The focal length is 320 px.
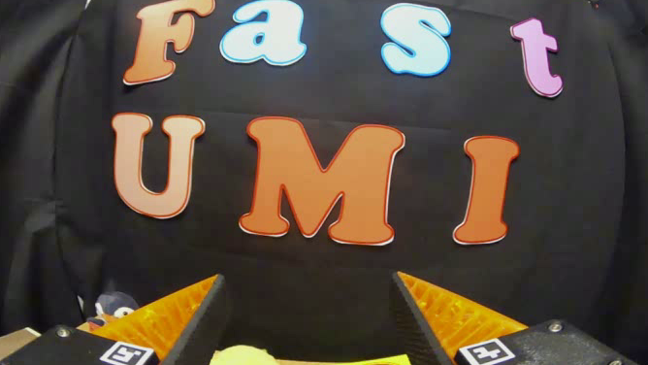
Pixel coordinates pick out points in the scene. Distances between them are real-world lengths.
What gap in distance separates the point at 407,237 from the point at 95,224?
0.961 m

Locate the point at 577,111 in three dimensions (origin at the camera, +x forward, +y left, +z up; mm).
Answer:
(750, -809, 227)

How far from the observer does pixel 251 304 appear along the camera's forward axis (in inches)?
30.41

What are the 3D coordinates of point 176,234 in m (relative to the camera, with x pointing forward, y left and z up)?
(0.796, 0.400, -0.172)

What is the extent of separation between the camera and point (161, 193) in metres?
0.795

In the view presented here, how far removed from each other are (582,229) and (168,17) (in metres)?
1.533

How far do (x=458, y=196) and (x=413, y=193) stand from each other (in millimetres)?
120

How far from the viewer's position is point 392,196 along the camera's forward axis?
29.90 inches

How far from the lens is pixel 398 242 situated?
759mm

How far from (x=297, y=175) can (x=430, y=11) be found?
666mm

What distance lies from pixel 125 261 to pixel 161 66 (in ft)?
2.297

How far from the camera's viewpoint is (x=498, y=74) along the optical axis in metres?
0.757

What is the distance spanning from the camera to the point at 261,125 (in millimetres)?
771

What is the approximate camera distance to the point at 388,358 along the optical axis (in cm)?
60.6

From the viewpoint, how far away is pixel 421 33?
0.767 metres

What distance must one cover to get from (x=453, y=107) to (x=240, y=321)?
2.834 feet

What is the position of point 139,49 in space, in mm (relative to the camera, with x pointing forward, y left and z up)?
(810, 595, 474)

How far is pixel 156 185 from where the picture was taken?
798 millimetres
